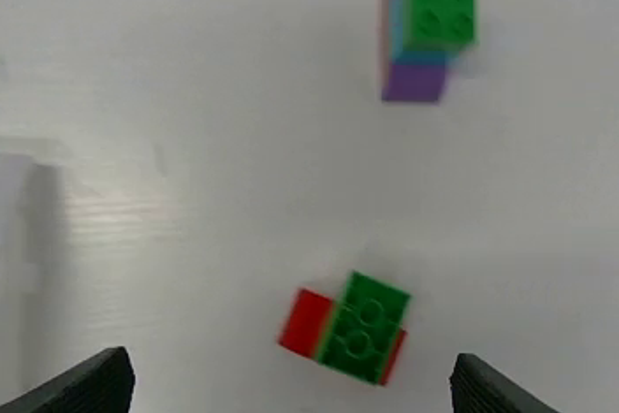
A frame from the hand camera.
(1) Am I right that the green lego seen at <359, 341> is wider than 70 millimetres? Return a boolean.
Solution: false
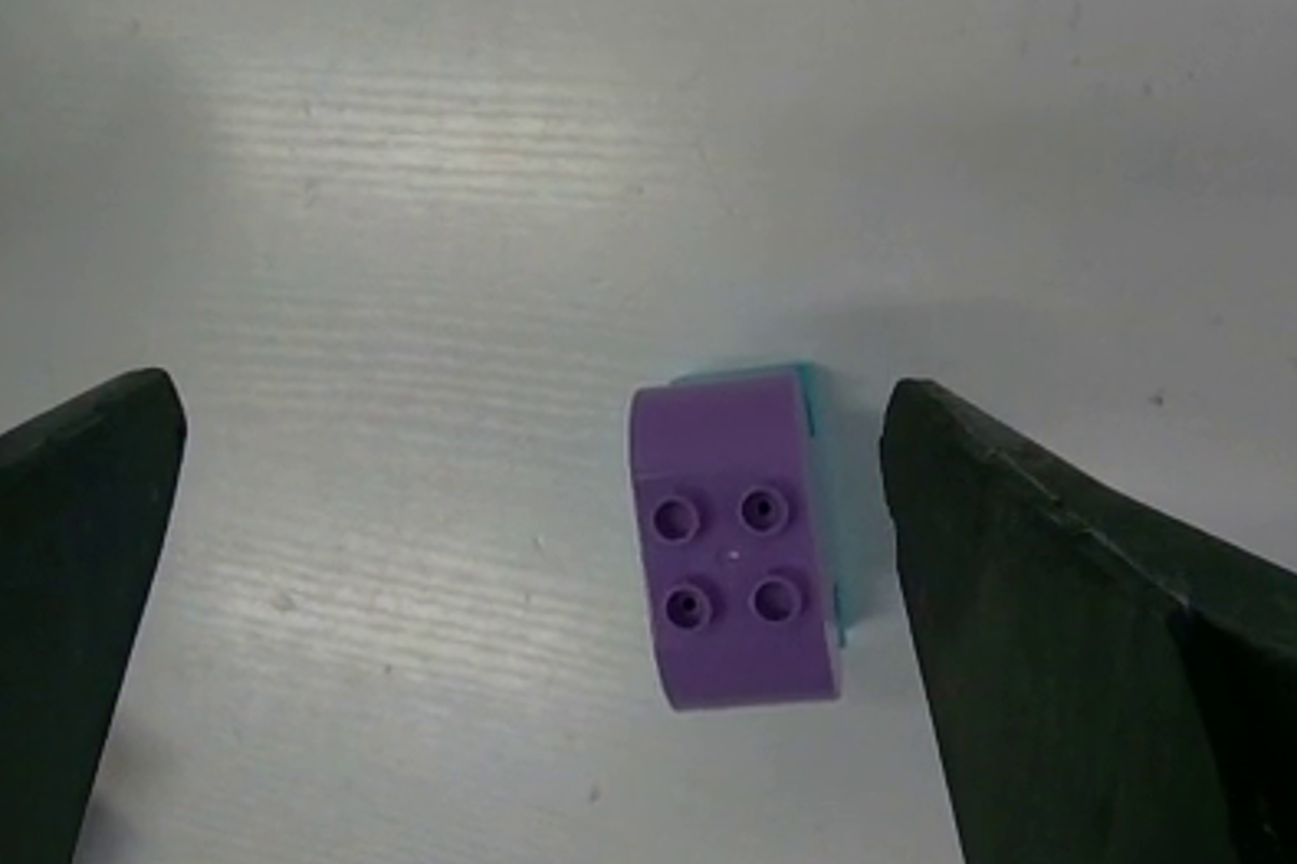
(2) Am I right that the purple brick seen at <724, 448> is wider than 80 millimetres? Return a boolean.
Solution: false
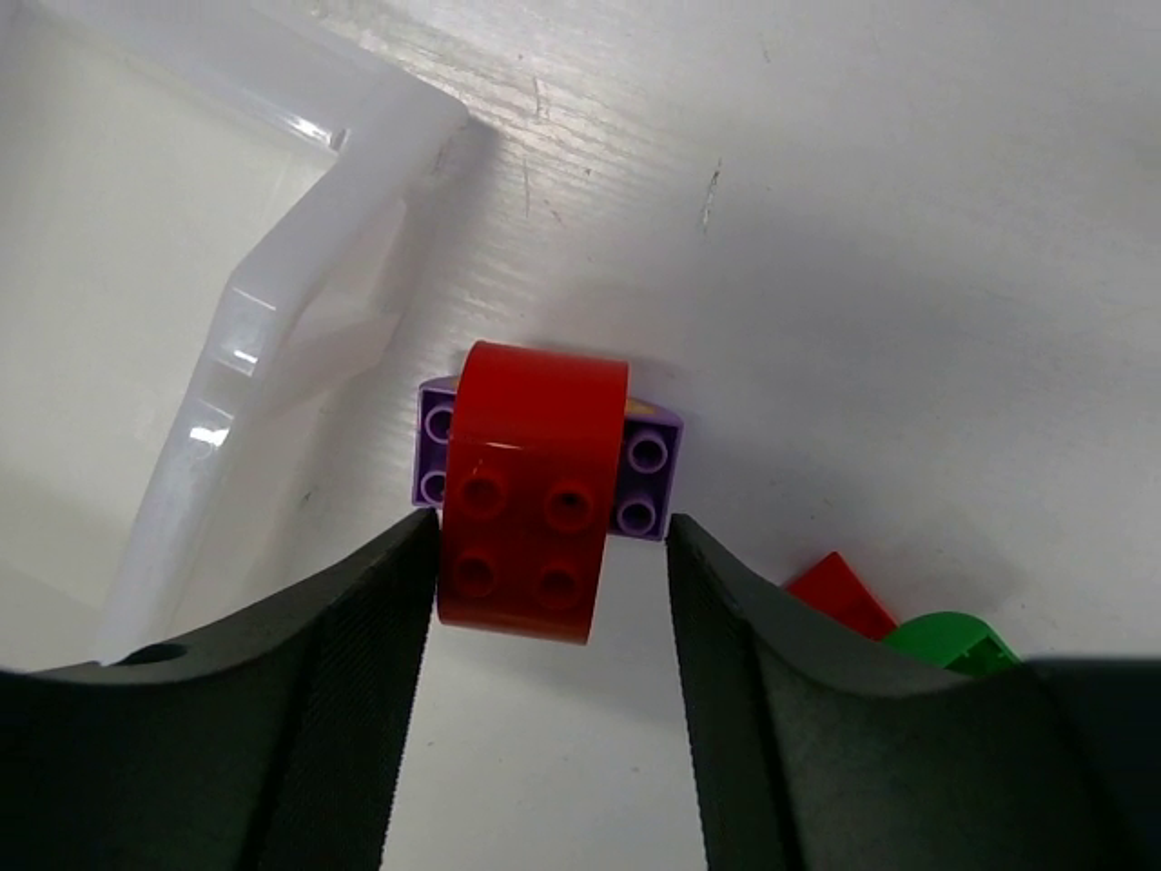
(3) Am I right that the red lego seen at <534, 445> is wider than 10 millimetres? Return a boolean.
Solution: true
